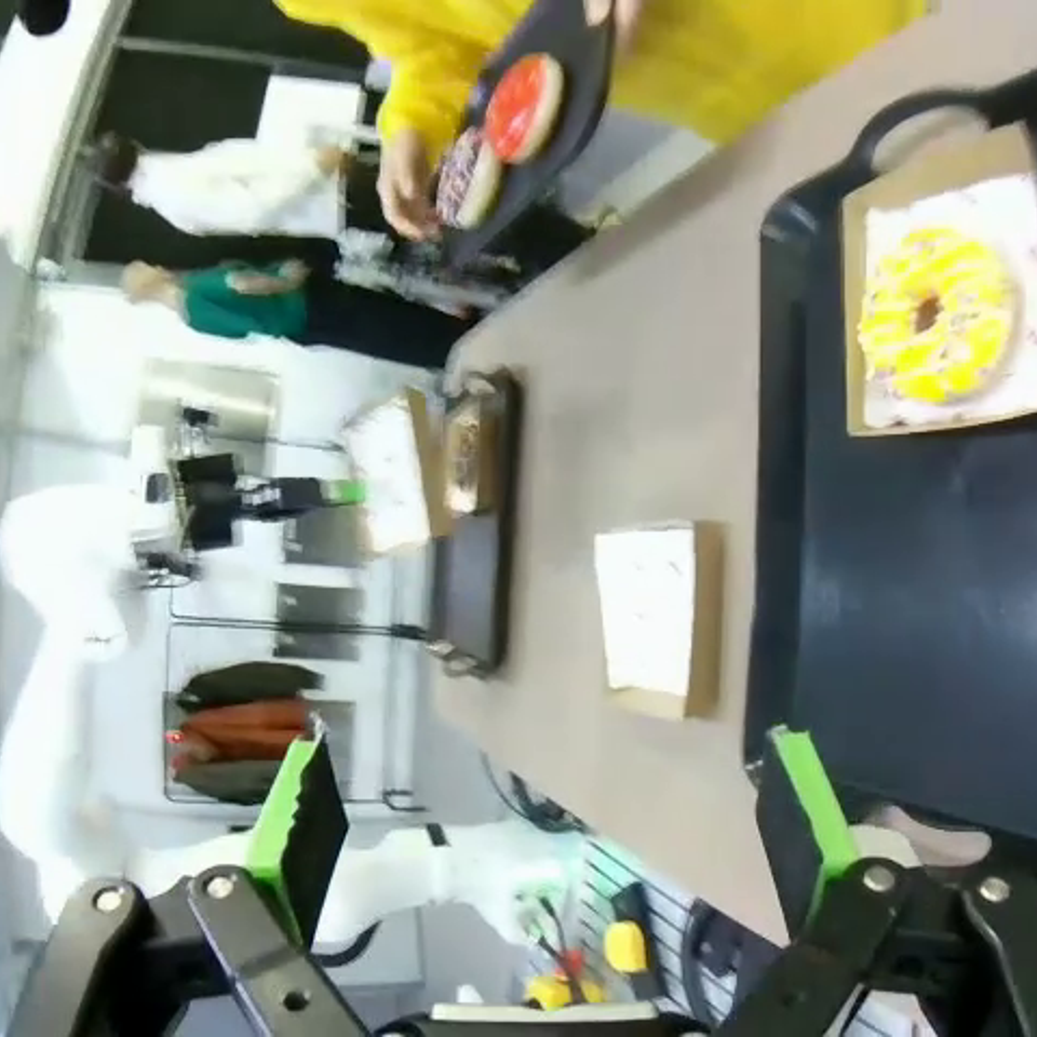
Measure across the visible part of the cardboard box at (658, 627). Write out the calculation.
Real span ≈ 15.0 cm
Edges: (658, 526), (658, 716)
Apparent span = 716 − 526 = 190 px
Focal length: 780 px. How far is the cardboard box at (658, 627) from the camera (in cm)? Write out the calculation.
Distance = focal length × real span / apparent span = 780 × 15.0 / 190 = 61.6 cm
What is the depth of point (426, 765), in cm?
411.6
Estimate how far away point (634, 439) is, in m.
0.693
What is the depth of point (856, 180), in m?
0.419
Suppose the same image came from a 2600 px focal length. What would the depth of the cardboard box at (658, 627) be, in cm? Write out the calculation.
Distance = focal length × real span / apparent span = 2600 × 15.0 / 190 = 205.3 cm
